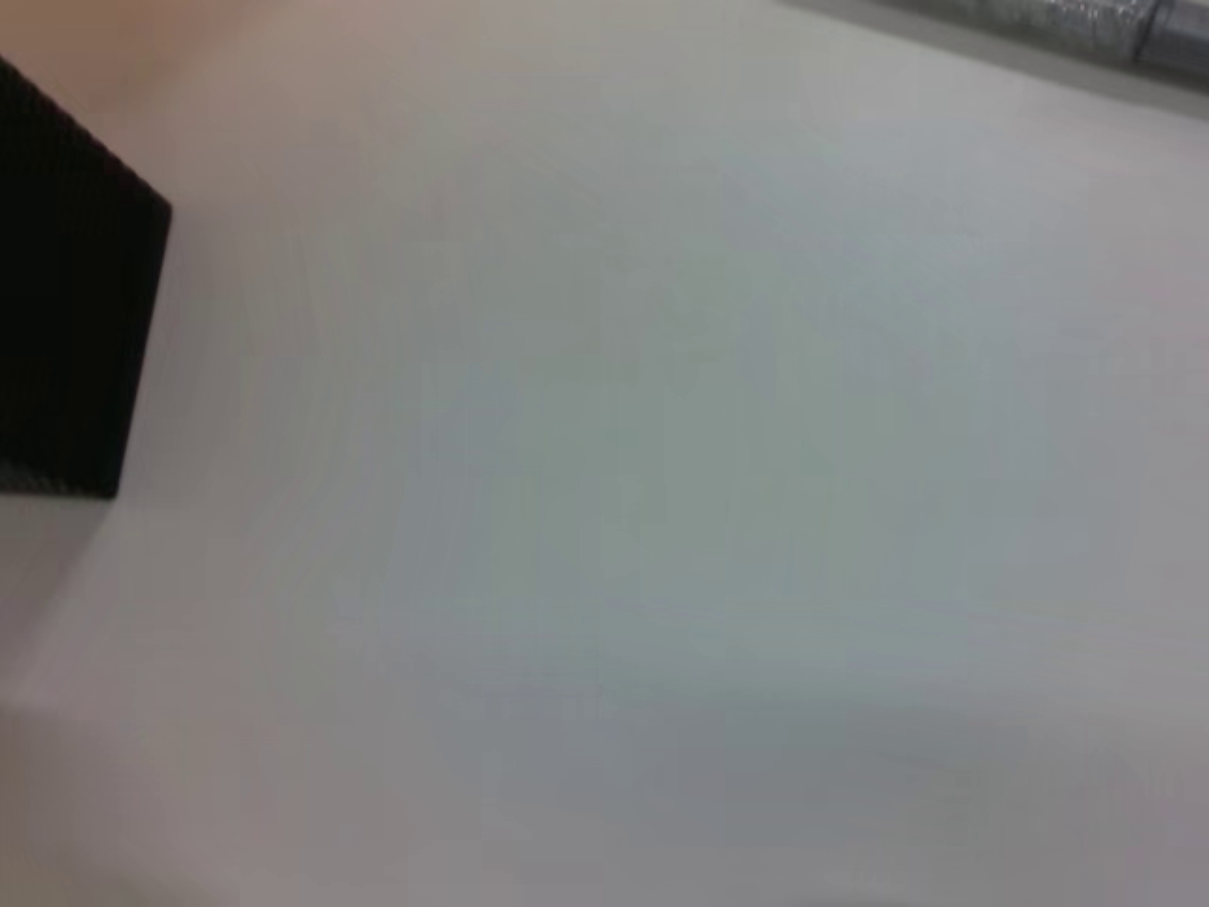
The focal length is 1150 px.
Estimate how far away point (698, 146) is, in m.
0.249
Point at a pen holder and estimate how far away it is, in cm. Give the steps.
Position in the image: (67, 303)
Endpoints: (85, 131), (85, 497)
Apparent size = 497 - 131 = 366 px
Actual size ≈ 7.5 cm
Depth = focal length × actual size / apparent size = 1150 × 7.5 / 366 = 23.6 cm
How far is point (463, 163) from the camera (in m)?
0.258
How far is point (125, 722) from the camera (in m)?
0.239
